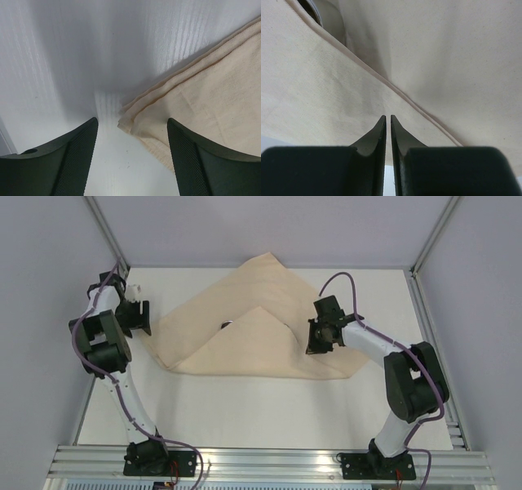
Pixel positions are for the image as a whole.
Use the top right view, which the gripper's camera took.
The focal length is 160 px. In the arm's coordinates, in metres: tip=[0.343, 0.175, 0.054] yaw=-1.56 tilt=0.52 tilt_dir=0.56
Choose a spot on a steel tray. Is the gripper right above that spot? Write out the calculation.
Steel tray: pixel (328, 18)
Where the gripper would land: (396, 104)
Offset right in the image ≈ -0.048 m
Offset up in the image ≈ 0.087 m
Image right, in the arm's axes = (cos(yaw), sin(yaw)) = (cos(-1.56), sin(-1.56)) = (0.011, -1.000)
Image up, in the arm's axes = (-sin(yaw), cos(yaw)) = (1.000, 0.011)
Move = offset right × image right + offset up × image up = -0.048 × (0.011, -1.000) + 0.087 × (1.000, 0.011) = (0.086, 0.049) m
Target = tip + move = (0.343, 0.175) + (0.086, 0.049) = (0.429, 0.224) m
Length of the move = √(0.086² + 0.049²) = 0.099 m
Lined up (within 0.02 m)? 0.099 ≥ 0.02, so no
